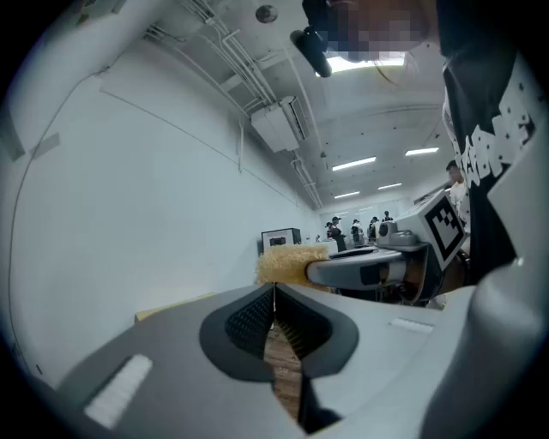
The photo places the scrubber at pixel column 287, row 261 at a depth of 0.160 meters.
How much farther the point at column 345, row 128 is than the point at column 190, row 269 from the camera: 1.579 meters.
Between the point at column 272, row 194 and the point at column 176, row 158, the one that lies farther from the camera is the point at column 272, row 194.
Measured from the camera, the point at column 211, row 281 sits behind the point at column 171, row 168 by 0.171 meters.
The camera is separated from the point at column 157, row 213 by 0.699 meters.
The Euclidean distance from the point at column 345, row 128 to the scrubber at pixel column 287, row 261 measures 3.574 meters.
